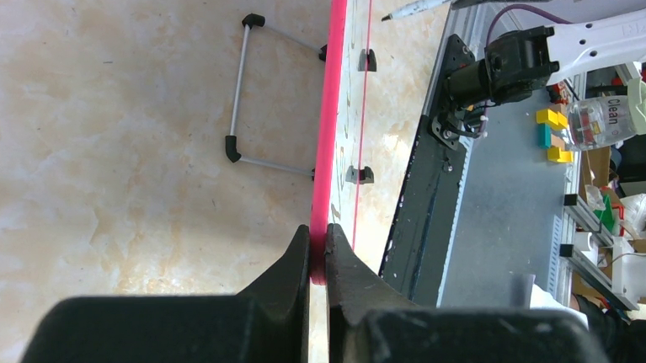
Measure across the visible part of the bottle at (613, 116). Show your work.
True size ≈ 10.2 cm
Edge pixels: (609, 96), (618, 140)
Size in pixels = sqrt((618 - 609)^2 + (140 - 96)^2) = 45 px
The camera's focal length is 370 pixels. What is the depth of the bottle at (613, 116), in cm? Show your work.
Distance = focal length * true size / size in pixels = 370 * 10.2 / 45 = 83.9 cm
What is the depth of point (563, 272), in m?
0.80
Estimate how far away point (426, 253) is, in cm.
51.4
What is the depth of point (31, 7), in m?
0.27
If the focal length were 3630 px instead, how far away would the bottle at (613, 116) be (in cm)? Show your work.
Distance = focal length * true size / size in pixels = 3630 * 10.2 / 45 = 822.8 cm
